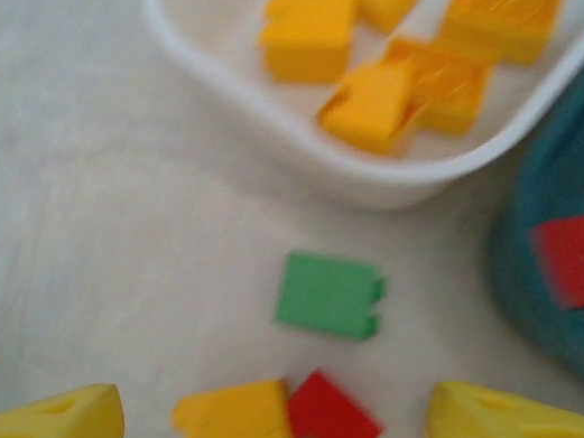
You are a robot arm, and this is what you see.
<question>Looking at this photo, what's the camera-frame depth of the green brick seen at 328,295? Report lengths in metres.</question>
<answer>0.183 metres</answer>
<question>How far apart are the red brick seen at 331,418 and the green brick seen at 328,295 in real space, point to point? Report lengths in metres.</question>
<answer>0.049 metres</answer>
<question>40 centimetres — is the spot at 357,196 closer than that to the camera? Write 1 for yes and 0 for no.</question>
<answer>1</answer>
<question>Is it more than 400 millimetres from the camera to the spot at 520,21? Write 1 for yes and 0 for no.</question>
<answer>0</answer>
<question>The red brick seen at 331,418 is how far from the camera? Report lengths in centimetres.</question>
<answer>15.4 centimetres</answer>
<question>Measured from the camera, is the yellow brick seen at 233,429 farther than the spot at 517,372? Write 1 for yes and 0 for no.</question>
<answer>0</answer>
